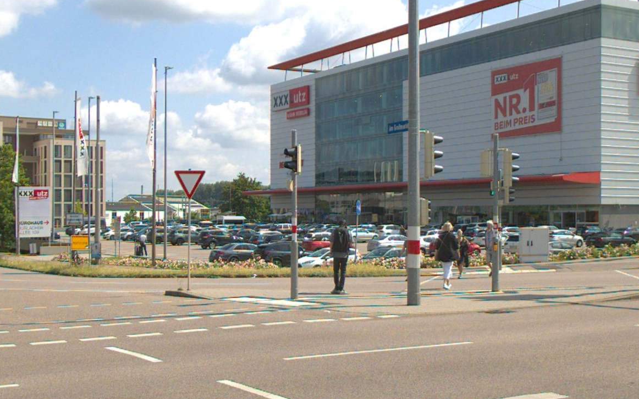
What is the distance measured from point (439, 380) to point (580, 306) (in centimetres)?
794

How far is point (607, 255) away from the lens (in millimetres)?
37207

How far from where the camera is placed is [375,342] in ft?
36.8

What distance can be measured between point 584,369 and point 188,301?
12.1m

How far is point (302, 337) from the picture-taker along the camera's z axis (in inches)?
468

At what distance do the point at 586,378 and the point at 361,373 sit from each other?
211 cm

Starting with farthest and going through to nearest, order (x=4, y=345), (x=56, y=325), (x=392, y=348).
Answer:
(x=56, y=325)
(x=4, y=345)
(x=392, y=348)

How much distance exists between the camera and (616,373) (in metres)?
8.50

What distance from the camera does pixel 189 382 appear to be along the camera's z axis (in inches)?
341

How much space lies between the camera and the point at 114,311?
56.4 ft

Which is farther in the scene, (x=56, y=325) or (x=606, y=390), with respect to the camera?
(x=56, y=325)

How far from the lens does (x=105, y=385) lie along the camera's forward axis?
8.48 metres

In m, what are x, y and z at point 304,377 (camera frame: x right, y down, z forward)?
(-0.15, 1.67, 8.70)

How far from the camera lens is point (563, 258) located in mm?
37573

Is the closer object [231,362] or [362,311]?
[231,362]

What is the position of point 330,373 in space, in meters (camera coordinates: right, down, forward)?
(0.11, 1.70, 9.09)

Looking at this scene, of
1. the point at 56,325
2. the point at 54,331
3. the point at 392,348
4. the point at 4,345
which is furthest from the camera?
the point at 56,325

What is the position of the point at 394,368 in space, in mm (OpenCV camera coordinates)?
(775, 1674, 9249)

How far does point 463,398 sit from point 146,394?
2822 mm

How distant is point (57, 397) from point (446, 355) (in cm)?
430

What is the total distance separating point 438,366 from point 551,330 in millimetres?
3594

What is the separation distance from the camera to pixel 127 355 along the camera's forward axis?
1061cm

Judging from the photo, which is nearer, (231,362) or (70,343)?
(231,362)
